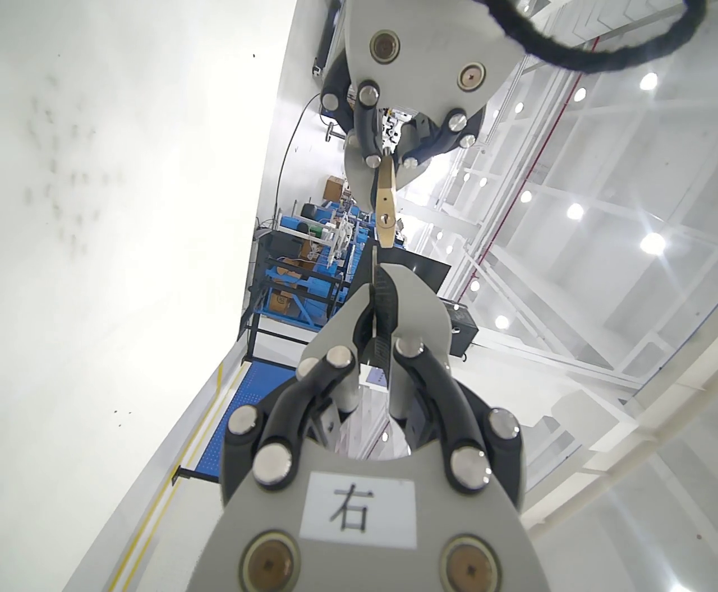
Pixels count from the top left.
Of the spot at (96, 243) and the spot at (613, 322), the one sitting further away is the spot at (613, 322).
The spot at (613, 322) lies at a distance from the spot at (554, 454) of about 2666 mm.
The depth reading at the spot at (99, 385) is 248 mm.
